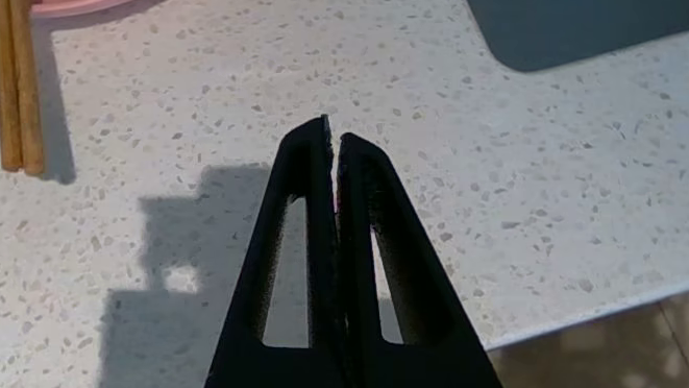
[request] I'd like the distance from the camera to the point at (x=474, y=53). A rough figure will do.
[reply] 30 centimetres
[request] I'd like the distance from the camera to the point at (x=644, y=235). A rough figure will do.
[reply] 28 centimetres
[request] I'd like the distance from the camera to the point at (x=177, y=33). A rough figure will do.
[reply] 29 centimetres
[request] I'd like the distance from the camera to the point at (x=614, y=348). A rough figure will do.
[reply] 108 centimetres
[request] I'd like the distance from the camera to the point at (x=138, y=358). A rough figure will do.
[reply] 24 centimetres
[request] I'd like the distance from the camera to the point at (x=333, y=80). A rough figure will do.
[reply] 29 centimetres
